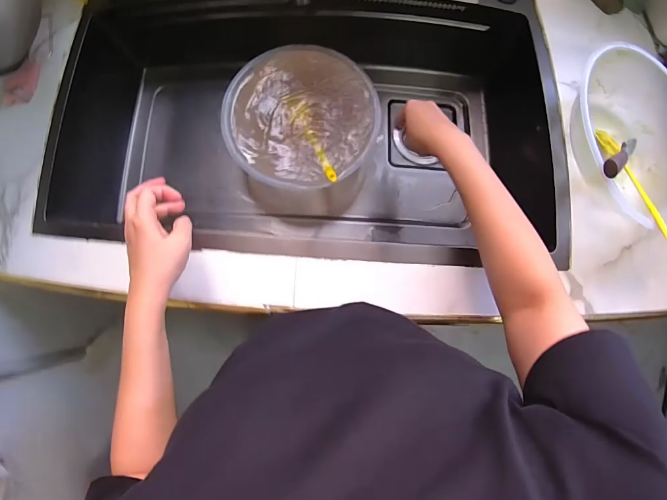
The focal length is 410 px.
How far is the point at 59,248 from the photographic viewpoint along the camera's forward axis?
47.2 cm

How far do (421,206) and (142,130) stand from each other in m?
0.569

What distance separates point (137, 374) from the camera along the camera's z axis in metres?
0.342

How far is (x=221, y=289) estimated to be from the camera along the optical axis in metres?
0.458

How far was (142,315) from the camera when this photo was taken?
347 millimetres

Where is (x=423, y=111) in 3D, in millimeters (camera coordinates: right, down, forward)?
(113, -166, 465)

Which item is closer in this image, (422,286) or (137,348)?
(137,348)

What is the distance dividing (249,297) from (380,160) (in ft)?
1.290

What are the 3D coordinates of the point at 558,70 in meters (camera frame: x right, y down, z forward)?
(0.348, -0.259, 0.494)

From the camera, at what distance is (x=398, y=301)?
0.462 meters

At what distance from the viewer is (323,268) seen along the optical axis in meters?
0.466

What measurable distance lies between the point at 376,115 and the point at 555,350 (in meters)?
0.443

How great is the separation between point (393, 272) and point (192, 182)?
0.452 m

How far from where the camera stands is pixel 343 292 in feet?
1.529

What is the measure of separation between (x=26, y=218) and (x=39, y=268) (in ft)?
0.273

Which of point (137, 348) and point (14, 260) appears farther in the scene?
point (14, 260)

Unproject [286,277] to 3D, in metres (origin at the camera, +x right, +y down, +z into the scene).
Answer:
(-0.053, 0.032, 0.464)

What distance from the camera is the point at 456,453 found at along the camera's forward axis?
0.179 metres

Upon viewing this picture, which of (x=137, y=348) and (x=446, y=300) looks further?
(x=446, y=300)

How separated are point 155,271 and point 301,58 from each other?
431mm

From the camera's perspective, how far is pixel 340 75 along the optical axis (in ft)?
1.979
